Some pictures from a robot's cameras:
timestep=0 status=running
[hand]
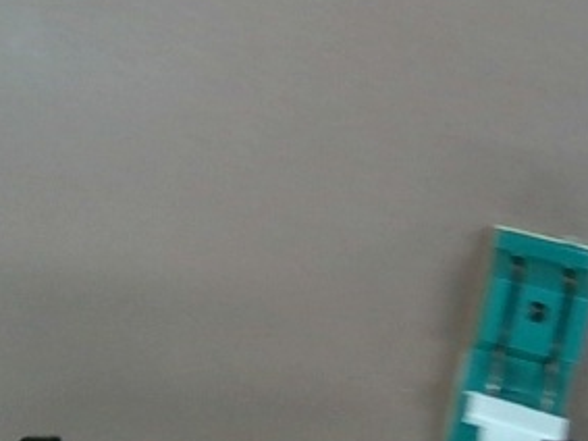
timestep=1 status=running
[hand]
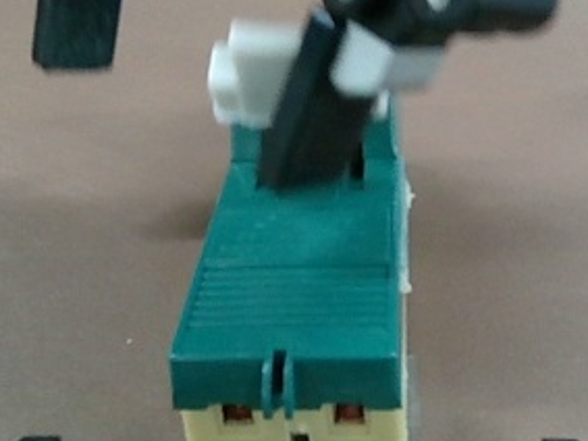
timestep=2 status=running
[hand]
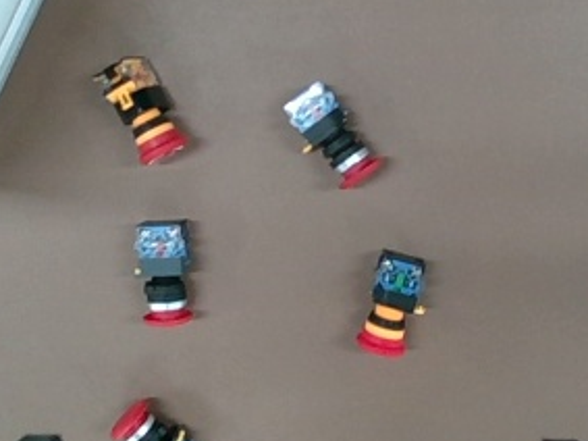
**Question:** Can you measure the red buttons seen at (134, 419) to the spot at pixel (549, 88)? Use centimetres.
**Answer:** 40.8

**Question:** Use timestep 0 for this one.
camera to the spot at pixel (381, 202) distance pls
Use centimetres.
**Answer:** 37.9

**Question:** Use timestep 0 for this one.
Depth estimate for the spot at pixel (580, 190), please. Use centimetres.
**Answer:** 36.1

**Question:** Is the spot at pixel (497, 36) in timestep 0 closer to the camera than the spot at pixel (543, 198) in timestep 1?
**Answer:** no

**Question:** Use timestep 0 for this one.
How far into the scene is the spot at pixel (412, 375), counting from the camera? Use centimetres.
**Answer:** 37.8

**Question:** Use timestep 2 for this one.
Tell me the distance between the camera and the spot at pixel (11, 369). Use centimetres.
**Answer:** 66.4

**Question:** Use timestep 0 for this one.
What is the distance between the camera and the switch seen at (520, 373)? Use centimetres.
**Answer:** 33.3

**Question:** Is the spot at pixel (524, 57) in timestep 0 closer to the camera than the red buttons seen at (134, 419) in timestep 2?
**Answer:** yes

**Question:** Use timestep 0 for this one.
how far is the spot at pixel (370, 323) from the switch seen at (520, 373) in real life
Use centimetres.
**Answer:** 7.7

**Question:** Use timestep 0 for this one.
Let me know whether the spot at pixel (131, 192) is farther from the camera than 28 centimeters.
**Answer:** yes

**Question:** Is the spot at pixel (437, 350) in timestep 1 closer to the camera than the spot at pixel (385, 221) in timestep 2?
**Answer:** yes

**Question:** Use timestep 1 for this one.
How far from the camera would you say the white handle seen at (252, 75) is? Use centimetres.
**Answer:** 17.9

